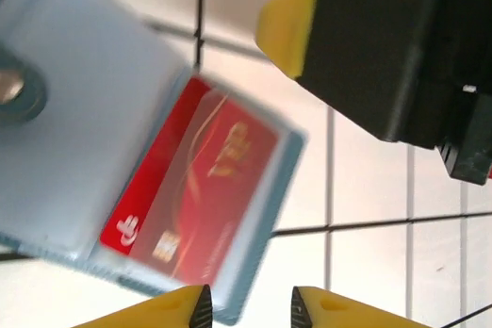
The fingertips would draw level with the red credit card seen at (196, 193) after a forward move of 75 mm.
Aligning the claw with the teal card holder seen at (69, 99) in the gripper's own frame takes 73 mm to the left and 30 mm up.
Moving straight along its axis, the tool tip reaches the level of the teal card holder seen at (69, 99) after 76 mm.
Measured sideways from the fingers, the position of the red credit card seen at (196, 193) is 24 mm to the left.
